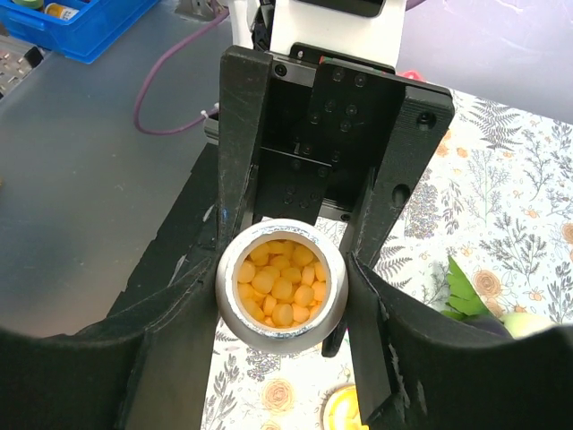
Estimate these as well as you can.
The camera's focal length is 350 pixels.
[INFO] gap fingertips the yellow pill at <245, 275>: 1.0 in.
